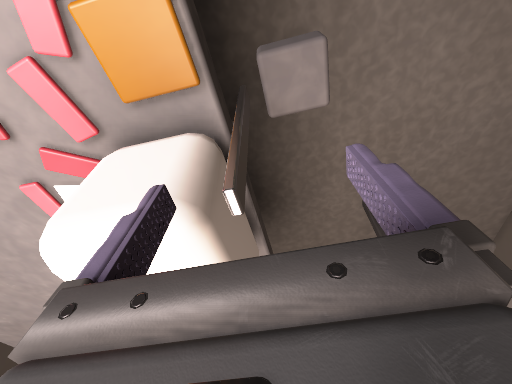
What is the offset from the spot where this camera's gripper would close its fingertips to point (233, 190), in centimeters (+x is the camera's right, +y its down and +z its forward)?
(-1.4, 0.7, 1.0)

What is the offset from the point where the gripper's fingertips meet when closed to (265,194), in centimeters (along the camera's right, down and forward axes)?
(5.8, 2.3, 132.3)

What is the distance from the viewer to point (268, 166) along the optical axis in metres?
1.34

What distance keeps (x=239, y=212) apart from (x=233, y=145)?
0.06 metres

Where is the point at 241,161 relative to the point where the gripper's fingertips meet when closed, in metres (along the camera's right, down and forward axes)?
(-0.011, -0.017, 0.046)

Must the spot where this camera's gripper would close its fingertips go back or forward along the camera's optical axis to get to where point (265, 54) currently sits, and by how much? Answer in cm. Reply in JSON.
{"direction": "forward", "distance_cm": 15.3}

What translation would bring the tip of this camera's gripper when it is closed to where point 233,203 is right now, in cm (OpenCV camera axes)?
(-1.5, 1.6, 1.6)

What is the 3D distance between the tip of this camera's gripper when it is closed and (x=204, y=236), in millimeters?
152

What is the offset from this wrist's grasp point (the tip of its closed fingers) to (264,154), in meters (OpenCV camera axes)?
(0.046, -0.190, 1.141)

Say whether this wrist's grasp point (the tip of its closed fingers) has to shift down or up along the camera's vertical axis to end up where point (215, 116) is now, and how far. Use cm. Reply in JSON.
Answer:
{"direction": "up", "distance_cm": 11.8}

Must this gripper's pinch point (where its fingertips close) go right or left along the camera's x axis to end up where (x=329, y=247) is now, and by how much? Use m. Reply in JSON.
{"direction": "right", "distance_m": 0.020}

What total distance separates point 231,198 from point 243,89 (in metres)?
0.20

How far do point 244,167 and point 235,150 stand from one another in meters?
0.02

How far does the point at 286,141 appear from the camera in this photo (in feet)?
4.08

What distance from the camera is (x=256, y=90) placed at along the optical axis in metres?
1.08

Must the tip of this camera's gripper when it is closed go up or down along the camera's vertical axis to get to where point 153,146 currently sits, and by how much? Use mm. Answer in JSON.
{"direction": "up", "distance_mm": 62}

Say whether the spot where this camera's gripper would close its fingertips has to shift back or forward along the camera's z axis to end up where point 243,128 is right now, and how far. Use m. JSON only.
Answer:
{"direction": "forward", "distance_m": 0.086}

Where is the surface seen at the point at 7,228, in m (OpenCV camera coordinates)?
(-0.602, 0.088, 0.594)

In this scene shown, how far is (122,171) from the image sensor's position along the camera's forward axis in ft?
1.10

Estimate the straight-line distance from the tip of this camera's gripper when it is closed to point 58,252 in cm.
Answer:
26.0
